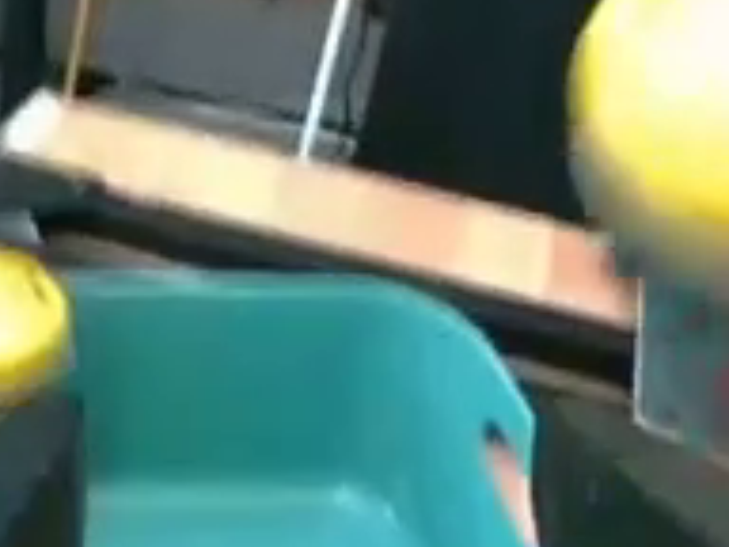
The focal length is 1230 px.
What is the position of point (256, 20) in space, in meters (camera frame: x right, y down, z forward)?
(-0.270, -0.611, 2.959)

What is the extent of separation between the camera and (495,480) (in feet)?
1.259

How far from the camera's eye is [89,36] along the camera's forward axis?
269.7 cm

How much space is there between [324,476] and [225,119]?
2.126 meters

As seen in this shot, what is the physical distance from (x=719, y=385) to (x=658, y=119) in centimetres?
4.0

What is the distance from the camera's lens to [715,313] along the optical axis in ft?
0.515

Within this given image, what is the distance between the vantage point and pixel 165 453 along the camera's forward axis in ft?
1.356

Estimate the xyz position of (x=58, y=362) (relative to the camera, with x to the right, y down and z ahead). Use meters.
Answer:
(-0.080, 0.023, 0.314)

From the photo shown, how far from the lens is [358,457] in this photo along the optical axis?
42.9 centimetres

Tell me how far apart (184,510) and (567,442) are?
1.081 feet

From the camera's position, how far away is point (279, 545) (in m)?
0.411

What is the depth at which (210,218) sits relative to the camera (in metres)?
0.546

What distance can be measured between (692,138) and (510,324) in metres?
0.379

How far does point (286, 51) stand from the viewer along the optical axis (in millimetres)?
2839

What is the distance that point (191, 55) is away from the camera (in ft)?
8.956

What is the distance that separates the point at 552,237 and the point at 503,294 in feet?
0.301

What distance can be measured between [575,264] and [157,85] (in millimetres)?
2097

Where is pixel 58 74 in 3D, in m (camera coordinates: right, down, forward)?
(-0.614, -0.398, 2.389)
